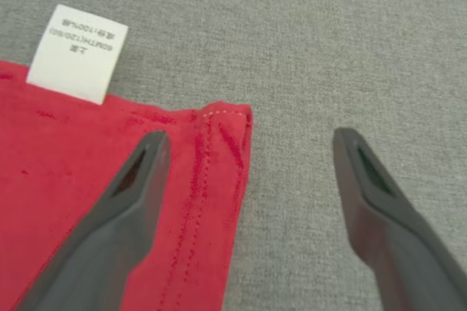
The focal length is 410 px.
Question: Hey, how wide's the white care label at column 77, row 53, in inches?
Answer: I'd estimate 1.0 inches.

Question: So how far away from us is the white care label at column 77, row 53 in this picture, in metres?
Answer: Its depth is about 0.143 metres.

